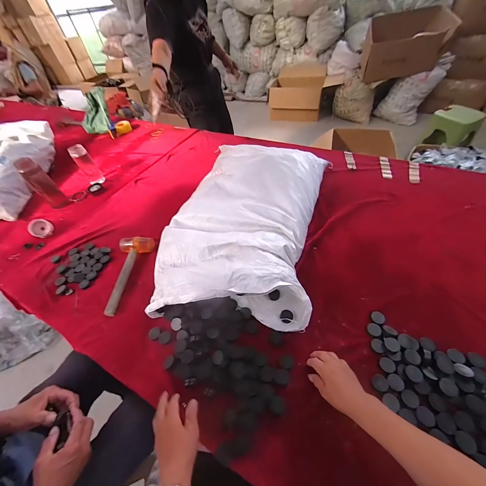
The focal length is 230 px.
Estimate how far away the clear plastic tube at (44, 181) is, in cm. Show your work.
Opposite edges: (20, 158), (62, 207)
Actual size ≈ 28.0 cm
Size in pixels = √((62 − 20)² + (207 − 158)²) = 65 px
Distance = focal length × actual size ÷ size in pixels = 230 × 28.0 ÷ 65 = 99.1 cm
